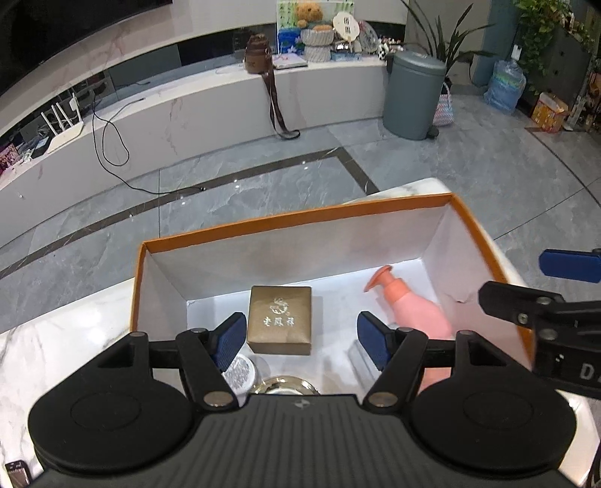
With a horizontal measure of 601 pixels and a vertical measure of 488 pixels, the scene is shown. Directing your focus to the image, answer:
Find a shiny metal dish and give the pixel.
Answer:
[287,386]

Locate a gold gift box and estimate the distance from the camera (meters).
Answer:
(280, 319), 0.242 meters

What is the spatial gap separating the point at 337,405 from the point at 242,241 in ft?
0.64

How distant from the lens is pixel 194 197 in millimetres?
984

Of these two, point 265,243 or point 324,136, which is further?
point 324,136

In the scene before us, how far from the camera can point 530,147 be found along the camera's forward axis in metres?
1.29

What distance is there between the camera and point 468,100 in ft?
5.22

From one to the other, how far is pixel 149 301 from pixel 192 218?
77.4 cm

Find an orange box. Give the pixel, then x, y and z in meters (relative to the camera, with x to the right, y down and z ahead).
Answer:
(300, 220), at (-0.001, -0.026, 0.229)

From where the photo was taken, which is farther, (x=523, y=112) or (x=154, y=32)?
(x=523, y=112)

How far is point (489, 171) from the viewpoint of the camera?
1.09 m

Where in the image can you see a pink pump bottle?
[413, 306]

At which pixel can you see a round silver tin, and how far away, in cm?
(240,373), 22.3 cm

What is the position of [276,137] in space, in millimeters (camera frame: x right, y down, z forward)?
(-117, -511, 1191)

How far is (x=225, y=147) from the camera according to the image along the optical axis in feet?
3.79

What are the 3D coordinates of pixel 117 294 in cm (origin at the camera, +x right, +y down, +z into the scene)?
(-24.1, 5.6, 30.6)

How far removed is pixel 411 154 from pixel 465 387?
1.25 metres

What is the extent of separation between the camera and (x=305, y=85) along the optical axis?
3.446 feet

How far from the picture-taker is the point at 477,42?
49.24 inches

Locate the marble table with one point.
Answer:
[56, 338]

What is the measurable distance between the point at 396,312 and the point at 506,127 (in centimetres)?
195.2

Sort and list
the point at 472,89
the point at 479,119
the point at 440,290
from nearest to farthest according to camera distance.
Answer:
the point at 440,290, the point at 479,119, the point at 472,89

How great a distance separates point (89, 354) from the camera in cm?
25.5
